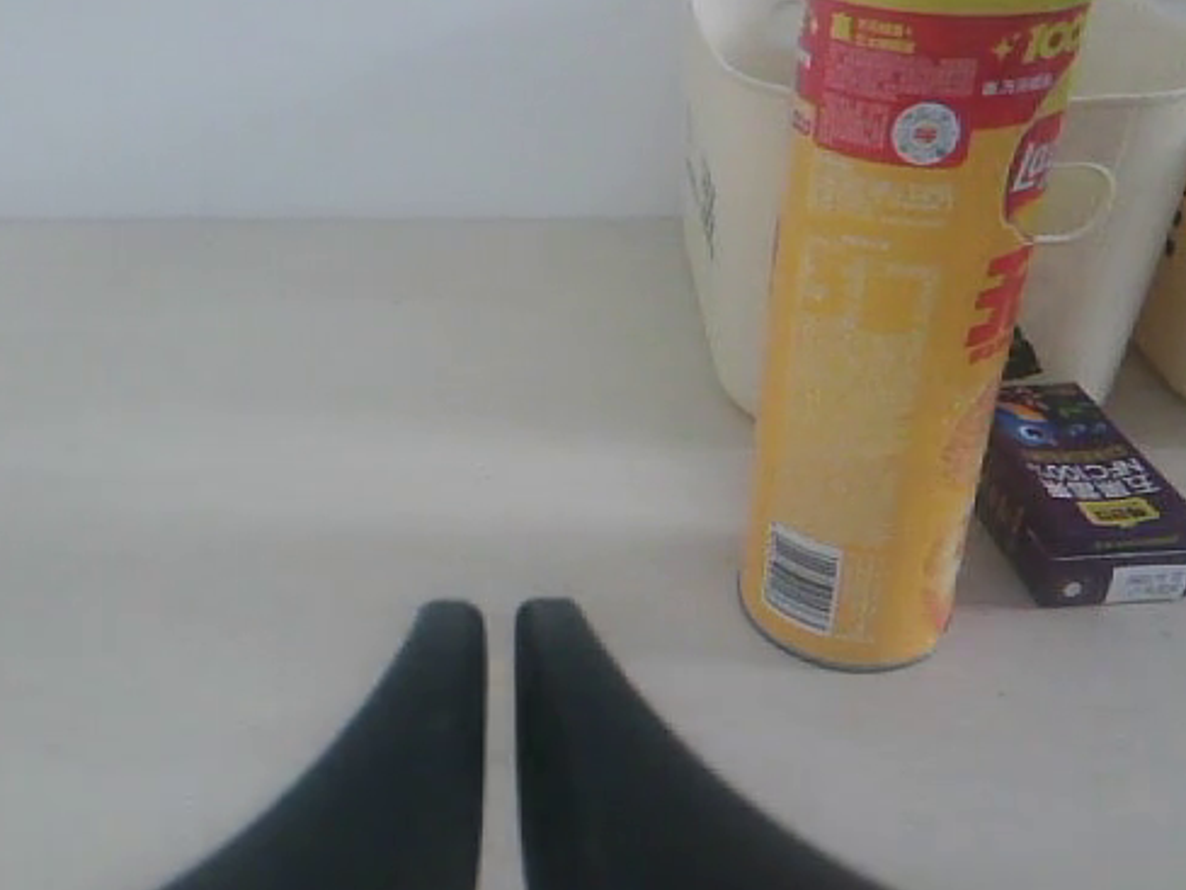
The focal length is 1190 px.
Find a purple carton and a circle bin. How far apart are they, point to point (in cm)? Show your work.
Purple carton: pixel (1087, 522), depth ≈ 37.2 cm
Circle bin: pixel (1148, 73), depth ≈ 46.2 cm
Offset across the image ≈ 17.6 cm
Depth offset = 46.2 − 37.2 = 9.0 cm
Distance = √(offset across the image² + depth offset²) = √(17.6² + 9.0²) = 19.8 cm
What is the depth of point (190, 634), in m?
0.390
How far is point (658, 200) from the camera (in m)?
0.670
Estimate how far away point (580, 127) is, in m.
0.649
